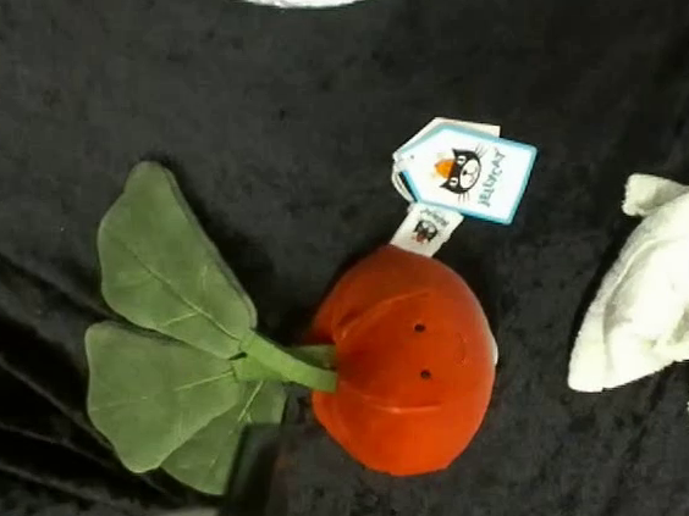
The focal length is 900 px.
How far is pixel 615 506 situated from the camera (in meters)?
0.419

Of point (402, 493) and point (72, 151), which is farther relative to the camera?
point (402, 493)

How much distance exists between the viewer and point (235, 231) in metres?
0.366

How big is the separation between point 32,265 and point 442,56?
183mm

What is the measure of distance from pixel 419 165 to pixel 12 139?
15.7 cm

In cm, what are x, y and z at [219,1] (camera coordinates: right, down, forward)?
(-4.5, -9.2, 33.3)

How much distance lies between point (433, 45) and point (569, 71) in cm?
5.3

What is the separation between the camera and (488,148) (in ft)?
1.145

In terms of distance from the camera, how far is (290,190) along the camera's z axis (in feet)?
1.180

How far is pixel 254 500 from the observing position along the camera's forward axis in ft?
0.415

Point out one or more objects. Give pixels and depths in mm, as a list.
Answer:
- red toy (397, 364): 313 mm

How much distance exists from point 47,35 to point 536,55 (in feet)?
0.591

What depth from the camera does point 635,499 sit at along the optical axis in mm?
417

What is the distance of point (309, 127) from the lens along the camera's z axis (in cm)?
35.0

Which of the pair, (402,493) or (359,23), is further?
(402,493)

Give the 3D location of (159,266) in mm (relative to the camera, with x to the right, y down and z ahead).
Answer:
(-69, 4, 337)

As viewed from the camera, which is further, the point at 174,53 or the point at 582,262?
the point at 582,262

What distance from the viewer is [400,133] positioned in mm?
351
